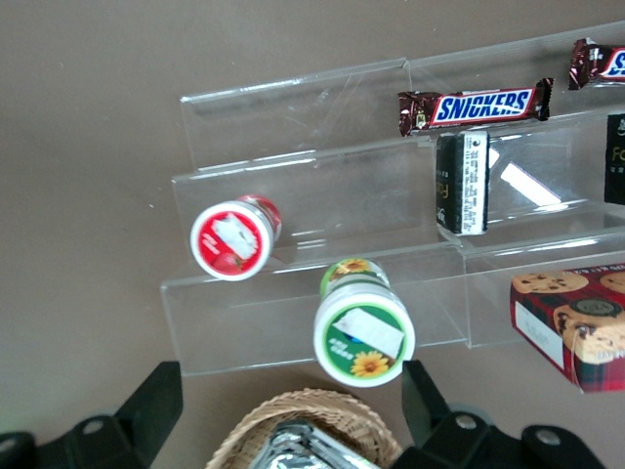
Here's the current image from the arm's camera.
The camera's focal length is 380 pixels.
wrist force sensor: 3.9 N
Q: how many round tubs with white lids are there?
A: There are two round tubs with white lids.
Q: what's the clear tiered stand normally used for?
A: It's normally used for displaying or holding small items such as snacks.
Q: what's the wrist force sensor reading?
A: The wrist force sensor reads 3.9 N.
Q: Camera-to-green gum at pixel <361, 326> range in mm? A rough figure will do. Use a full sentence.
A: As far as I can tell, the green gum at pixel <361, 326> is 202 mm from the camera.
Q: Let me know the depth of the rack at pixel <292, 146>. Use mm. A rough figure will do. Use a full sentence.
A: In this image, the depth of the rack at pixel <292, 146> is roughly 410 mm.
Q: distance from camera to the surface at <270, 174> in mm? A rough figure will do. Use a full sentence.
A: From where the picture was taken, the surface at <270, 174> is about 417 mm away.
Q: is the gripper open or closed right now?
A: The gripper is open, with its two black fingers apart.
